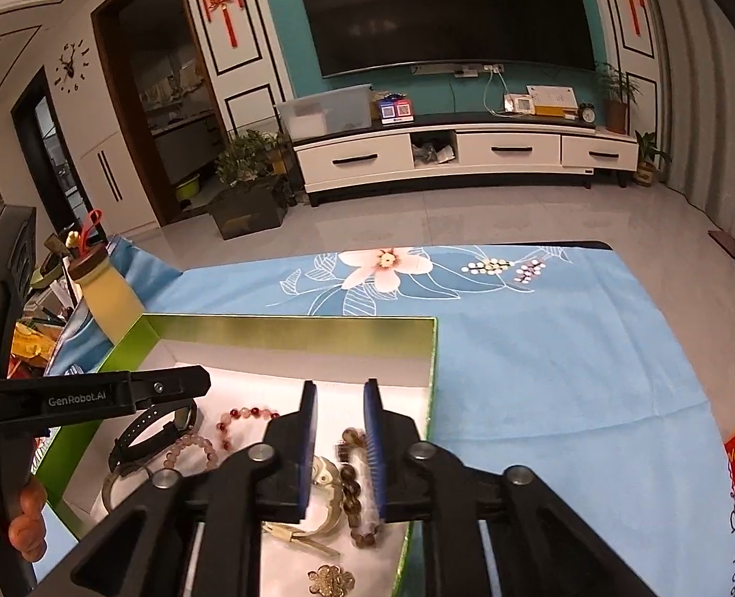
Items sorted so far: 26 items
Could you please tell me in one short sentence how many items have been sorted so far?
So far, 26 items have been sorted.
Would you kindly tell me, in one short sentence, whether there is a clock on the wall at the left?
Yes, there is a clock on the wall at the left.
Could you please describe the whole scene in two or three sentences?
A dark gripper reaches over an open box holding bracelets and other small accessories, on a table with a blue floral cloth. Behind it is a living room with a long white TV cabinet, a large dark television on a teal wall, and some potted plants.
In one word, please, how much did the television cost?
Unknown
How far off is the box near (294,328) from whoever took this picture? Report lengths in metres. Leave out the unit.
0.222
